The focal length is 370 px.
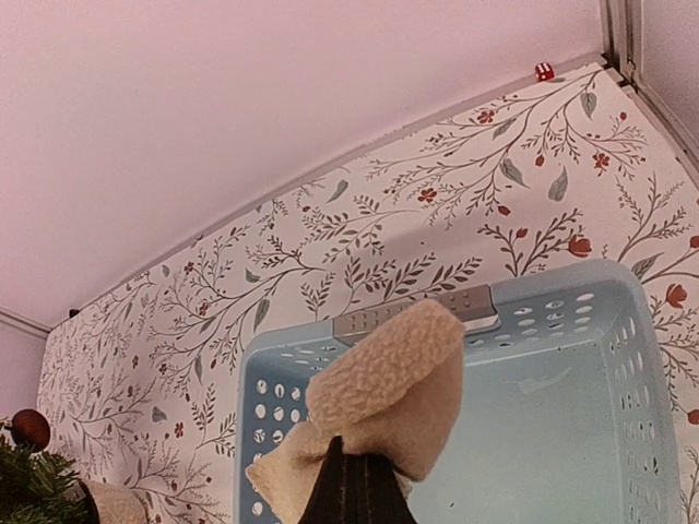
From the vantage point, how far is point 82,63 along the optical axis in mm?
245

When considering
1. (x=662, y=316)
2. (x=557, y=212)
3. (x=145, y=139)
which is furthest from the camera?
(x=145, y=139)

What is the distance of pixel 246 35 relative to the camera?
26.2cm

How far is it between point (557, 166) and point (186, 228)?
1.423 ft

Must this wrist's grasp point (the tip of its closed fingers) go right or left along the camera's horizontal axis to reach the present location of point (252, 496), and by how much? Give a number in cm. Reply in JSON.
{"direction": "left", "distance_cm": 5.7}

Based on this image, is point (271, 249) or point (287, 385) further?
point (271, 249)

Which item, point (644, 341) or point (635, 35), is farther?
point (635, 35)

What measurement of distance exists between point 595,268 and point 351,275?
195 millimetres

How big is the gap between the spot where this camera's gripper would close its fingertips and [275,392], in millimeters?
137

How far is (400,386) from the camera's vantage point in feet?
0.268

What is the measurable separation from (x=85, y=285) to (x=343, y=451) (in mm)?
681

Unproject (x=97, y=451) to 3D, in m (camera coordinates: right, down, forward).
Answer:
(-0.355, 0.269, 0.391)

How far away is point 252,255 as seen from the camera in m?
0.373

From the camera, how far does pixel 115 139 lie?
1.066ft

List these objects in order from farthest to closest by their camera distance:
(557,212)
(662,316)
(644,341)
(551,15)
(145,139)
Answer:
1. (145,139)
2. (551,15)
3. (557,212)
4. (662,316)
5. (644,341)

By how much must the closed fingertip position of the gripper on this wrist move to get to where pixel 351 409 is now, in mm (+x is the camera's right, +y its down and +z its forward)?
(-1, -18, -12)

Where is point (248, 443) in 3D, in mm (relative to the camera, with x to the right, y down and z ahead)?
(-58, 105, 189)

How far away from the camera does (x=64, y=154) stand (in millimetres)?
325

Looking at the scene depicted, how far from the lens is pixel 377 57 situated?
11.56 inches

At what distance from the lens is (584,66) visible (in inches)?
10.45

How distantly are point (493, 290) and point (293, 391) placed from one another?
0.144m

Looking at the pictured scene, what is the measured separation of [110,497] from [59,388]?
0.405 meters

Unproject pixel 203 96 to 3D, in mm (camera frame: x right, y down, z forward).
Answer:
(-137, -152, 306)

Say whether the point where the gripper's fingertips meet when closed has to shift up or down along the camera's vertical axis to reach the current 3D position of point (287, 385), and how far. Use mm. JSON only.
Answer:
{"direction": "down", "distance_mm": 28}

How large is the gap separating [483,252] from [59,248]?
23.29 inches

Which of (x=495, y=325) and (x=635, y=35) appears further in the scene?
(x=635, y=35)

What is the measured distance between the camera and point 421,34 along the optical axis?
10.87 inches
